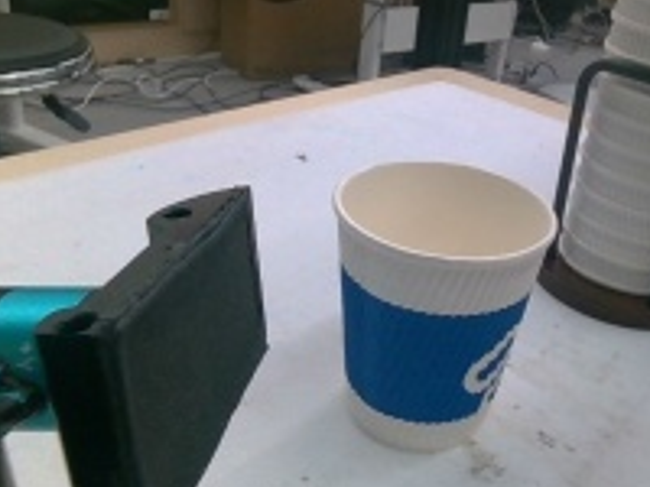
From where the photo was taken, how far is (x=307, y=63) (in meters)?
2.760

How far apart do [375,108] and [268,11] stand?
7.035 ft

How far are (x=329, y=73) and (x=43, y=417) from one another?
110.78 inches

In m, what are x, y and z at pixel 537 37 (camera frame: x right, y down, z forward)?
(1.205, -1.178, 3.828)

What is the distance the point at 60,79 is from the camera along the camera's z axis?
110.5 centimetres

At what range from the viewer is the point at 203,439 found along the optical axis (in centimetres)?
9.0

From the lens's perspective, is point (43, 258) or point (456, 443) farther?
point (43, 258)

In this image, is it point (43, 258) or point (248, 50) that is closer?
point (43, 258)

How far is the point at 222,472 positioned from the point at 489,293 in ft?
0.369

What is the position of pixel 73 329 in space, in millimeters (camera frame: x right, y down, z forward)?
(-23, 8, 73)

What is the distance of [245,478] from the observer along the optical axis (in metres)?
0.255

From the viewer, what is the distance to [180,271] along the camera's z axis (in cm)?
8.5

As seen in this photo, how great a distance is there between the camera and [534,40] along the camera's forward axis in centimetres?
375.4

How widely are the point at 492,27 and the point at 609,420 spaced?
2557 mm

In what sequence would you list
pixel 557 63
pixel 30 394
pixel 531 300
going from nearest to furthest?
1. pixel 30 394
2. pixel 531 300
3. pixel 557 63

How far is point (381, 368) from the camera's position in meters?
0.247

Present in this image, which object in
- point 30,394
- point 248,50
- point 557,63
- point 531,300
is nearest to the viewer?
point 30,394

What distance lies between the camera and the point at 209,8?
9.383ft

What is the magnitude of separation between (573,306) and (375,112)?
0.303 meters

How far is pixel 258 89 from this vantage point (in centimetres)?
261.2

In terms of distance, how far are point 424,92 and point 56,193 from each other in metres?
0.357

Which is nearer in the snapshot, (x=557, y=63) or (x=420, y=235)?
(x=420, y=235)

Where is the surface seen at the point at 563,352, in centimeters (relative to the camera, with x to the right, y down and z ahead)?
(11.3, 5.2, 32.2)
